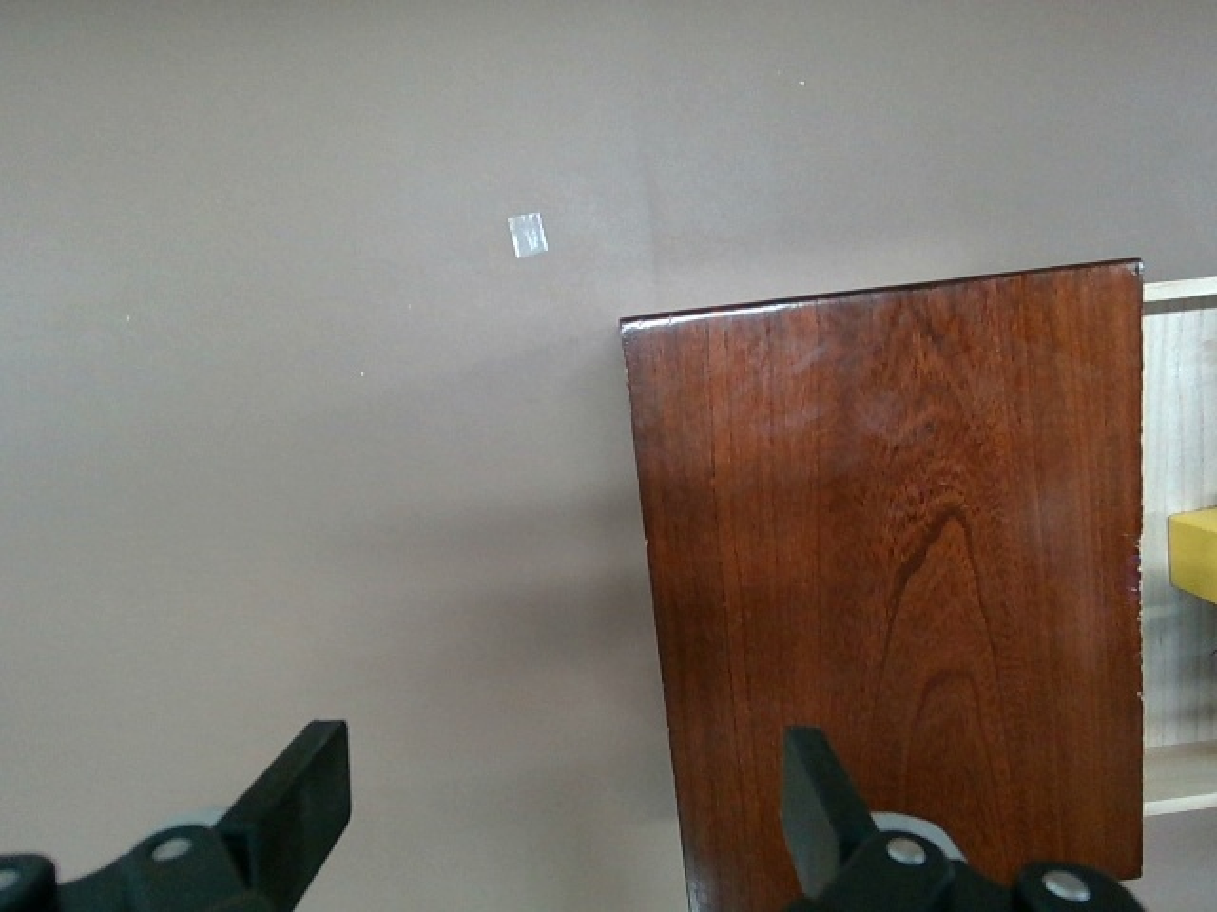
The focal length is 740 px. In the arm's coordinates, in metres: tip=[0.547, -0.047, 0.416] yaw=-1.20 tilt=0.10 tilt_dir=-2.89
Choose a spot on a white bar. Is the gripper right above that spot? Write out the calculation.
White bar: pixel (1176, 289)
Where the gripper would land: (607, 441)
Offset right in the image: about 0.311 m
Offset up in the image: about 0.103 m
Image right, in the arm's axes = (cos(yaw), sin(yaw)) = (cos(-1.20), sin(-1.20)) = (0.362, -0.932)
Image up, in the arm's axes = (-sin(yaw), cos(yaw)) = (0.932, 0.362)
Move = offset right * image right + offset up * image up = 0.311 * (0.362, -0.932) + 0.103 * (0.932, 0.362) = (0.209, -0.253) m
New position = tip + move = (0.547, -0.047) + (0.209, -0.253) = (0.756, -0.300) m
Distance to move = sqrt(0.209^2 + (-0.253)^2) = 0.328 m
Lined up (within 0.02 m)? 0.328 >= 0.02, so no
